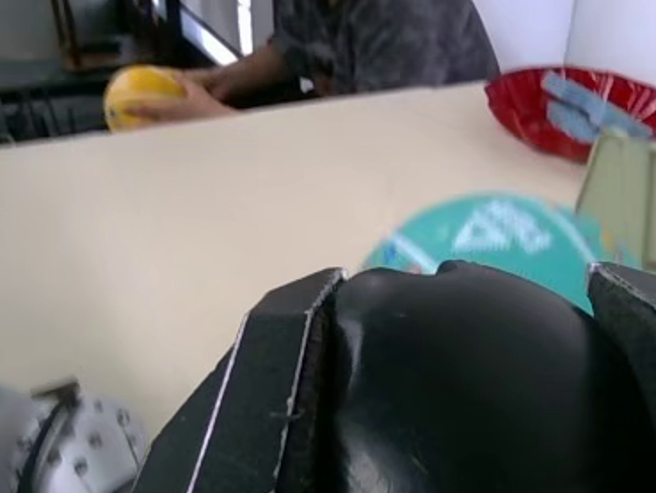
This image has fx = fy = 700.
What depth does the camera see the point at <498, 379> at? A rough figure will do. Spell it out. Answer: seven centimetres
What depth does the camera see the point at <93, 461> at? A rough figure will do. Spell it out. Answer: thirty-one centimetres
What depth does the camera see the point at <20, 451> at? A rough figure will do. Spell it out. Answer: thirty-two centimetres
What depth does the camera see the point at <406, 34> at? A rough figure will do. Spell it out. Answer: one hundred eleven centimetres
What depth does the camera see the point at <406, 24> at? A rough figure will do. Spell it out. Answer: one hundred eleven centimetres
